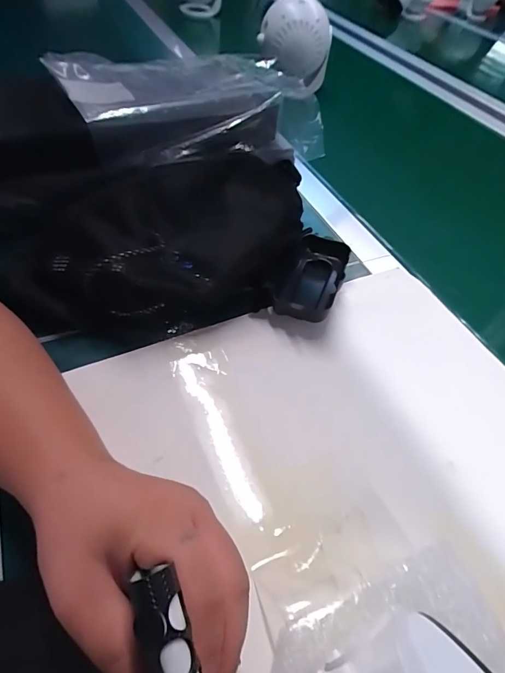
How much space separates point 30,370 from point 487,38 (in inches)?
68.45

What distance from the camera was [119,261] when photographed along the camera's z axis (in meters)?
0.290

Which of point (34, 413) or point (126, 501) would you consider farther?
point (34, 413)

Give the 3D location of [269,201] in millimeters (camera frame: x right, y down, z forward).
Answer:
(15, -118, 335)

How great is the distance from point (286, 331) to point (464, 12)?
1413mm

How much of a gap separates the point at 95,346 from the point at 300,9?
23.35 inches

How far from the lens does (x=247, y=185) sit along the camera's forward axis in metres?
0.346

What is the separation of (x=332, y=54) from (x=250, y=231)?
0.496 metres

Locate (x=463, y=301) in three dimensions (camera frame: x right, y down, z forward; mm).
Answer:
(447, -75, 815)

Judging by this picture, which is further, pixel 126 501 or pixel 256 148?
pixel 256 148

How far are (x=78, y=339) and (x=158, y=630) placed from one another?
0.236 metres

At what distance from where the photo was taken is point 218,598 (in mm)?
138

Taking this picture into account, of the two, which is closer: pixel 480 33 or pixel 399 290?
pixel 399 290

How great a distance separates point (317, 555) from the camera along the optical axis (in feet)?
0.743

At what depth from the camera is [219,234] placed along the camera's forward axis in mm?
325

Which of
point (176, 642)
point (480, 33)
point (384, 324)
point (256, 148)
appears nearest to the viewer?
point (176, 642)

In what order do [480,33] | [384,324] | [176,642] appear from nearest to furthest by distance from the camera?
1. [176,642]
2. [384,324]
3. [480,33]

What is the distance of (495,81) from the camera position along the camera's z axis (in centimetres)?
84.1

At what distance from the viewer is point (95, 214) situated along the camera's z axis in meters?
0.315

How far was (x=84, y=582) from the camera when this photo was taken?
0.150 meters

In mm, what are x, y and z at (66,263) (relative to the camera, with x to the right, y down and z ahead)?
(-147, -58, 303)

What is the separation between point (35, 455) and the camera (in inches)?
7.53

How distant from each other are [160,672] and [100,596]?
0.146 feet
